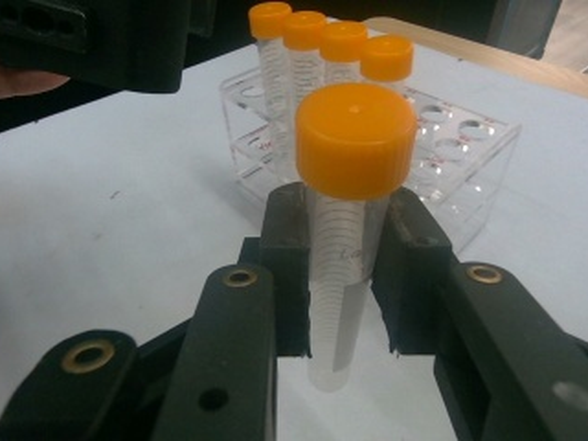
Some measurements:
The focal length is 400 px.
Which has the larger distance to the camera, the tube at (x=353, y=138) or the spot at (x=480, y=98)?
spot at (x=480, y=98)
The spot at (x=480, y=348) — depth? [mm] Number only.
59
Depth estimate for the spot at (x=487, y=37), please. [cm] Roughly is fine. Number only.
132
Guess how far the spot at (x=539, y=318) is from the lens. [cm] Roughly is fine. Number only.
6
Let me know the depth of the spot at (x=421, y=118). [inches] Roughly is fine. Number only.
8
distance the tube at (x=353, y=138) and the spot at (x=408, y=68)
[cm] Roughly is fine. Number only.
12
